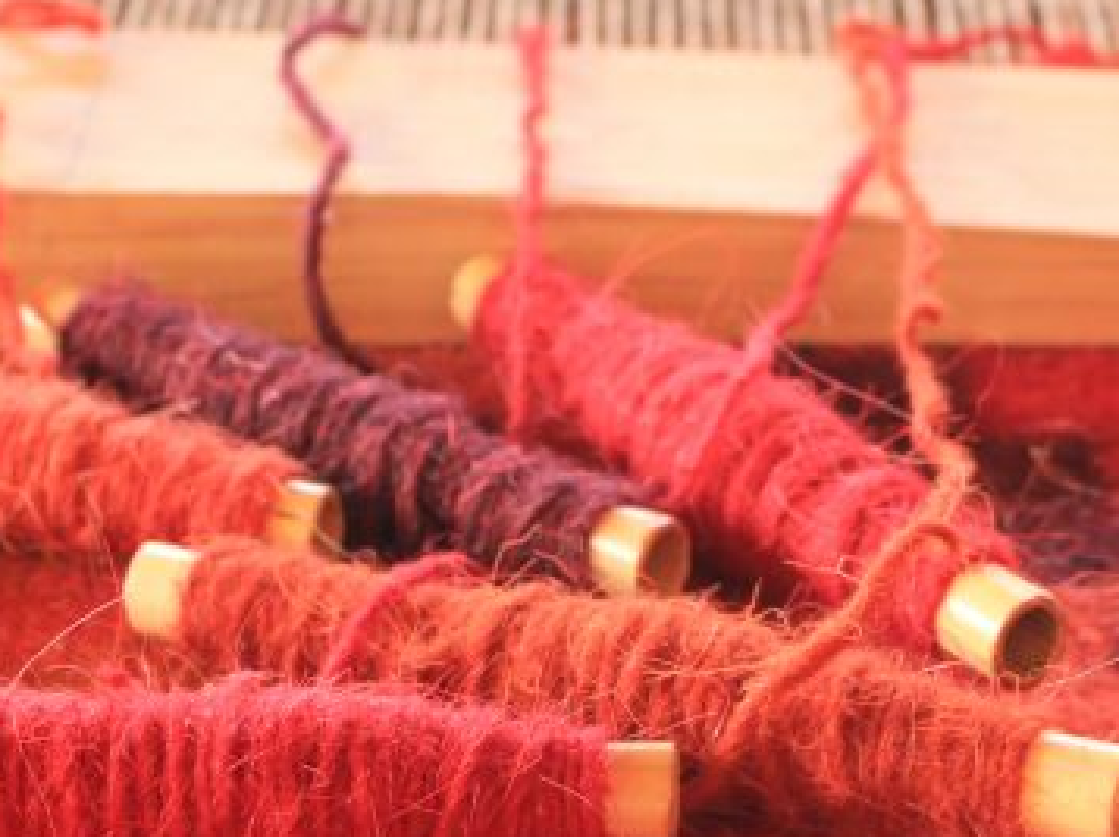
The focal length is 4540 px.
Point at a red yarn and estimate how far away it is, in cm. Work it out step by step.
Position in the image: (640, 681)
Endpoints: (189, 581), (1017, 775)
Size in pixels = √((1017 - 189)² + (775 - 581)²) = 850 px
Physical size ≈ 11.2 cm
Distance = focal length × physical size / size in pixels = 4540 × 11.2 / 850 = 59.8 cm
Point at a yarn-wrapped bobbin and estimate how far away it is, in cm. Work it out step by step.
Position in the image: (769, 471)
Endpoints: (456, 271), (1057, 653)
Size in pixels = √((1057 - 456)² + (653 - 271)²) = 712 px
Physical size ≈ 10.1 cm
Distance = focal length × physical size / size in pixels = 4540 × 10.1 / 712 = 64.4 cm
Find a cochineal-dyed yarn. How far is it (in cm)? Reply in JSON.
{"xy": [189, 779], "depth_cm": 58.8}
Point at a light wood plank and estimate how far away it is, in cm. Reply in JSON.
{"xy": [728, 202], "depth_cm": 71.1}
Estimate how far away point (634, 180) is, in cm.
71.5
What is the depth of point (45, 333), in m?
0.69
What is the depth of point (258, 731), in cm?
58.6
